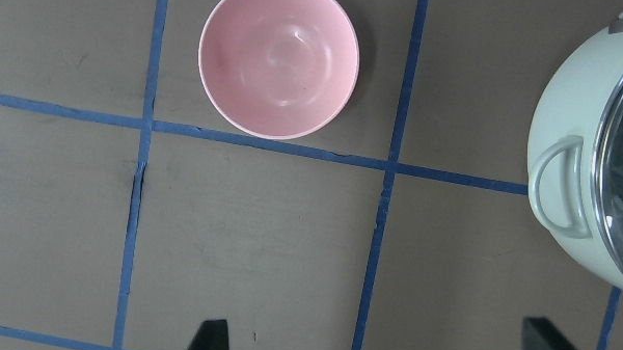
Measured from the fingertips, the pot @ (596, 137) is 9 in away.
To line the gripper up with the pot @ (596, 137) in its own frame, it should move 6 in to the right and 2 in up.
